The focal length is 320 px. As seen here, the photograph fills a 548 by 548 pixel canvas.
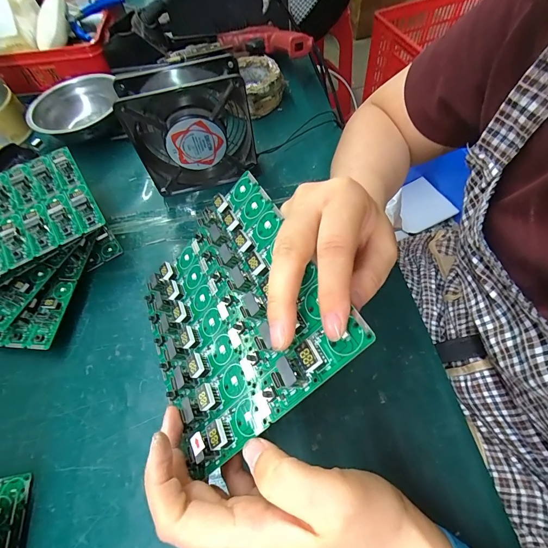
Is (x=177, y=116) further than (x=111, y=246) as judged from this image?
No

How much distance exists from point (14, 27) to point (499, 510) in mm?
699

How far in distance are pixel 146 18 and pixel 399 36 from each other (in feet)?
4.047

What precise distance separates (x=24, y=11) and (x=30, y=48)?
41mm

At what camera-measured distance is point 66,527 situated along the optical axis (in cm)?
23.0

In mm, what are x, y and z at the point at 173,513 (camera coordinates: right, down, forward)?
(-44, 104, 138)

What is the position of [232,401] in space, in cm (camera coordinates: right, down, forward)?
(-2.3, 7.1, 17.7)

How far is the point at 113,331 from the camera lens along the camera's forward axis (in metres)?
0.302

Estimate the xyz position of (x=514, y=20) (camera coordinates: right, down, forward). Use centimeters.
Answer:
(15.3, -16.2, 20.3)

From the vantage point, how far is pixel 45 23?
0.430 meters

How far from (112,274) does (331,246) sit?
0.867ft

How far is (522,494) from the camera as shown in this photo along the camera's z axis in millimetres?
307

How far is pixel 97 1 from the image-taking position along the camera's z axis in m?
0.467

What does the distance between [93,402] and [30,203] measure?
197 mm

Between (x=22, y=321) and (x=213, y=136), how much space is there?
0.817ft

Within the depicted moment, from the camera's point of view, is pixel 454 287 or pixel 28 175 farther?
pixel 454 287

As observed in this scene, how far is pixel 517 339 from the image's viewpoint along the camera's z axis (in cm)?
22.3

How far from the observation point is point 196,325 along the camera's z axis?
8.48 inches

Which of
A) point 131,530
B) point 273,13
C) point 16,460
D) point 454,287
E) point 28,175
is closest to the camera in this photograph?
point 131,530

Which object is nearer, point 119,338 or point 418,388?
point 418,388

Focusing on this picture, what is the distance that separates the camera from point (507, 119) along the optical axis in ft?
0.709

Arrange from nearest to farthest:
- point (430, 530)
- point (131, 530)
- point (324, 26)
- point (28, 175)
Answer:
point (430, 530)
point (131, 530)
point (28, 175)
point (324, 26)

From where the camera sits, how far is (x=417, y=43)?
1310mm
